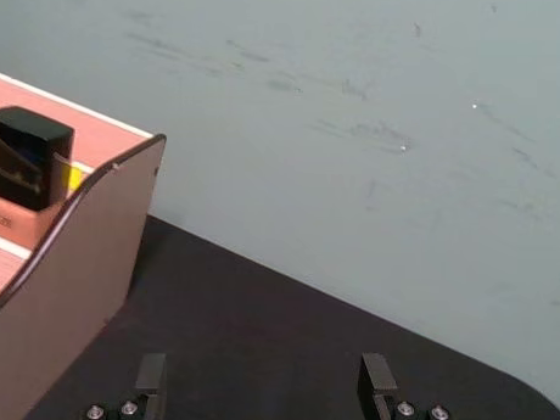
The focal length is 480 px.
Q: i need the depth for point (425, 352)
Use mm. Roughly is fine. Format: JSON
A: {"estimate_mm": 433}
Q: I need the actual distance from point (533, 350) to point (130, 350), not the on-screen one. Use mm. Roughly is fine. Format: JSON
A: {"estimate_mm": 367}
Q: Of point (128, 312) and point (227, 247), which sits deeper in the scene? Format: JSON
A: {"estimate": "point (227, 247)"}
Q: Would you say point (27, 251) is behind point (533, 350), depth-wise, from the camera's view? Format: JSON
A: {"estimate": false}
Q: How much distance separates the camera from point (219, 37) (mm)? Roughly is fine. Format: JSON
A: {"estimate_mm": 417}
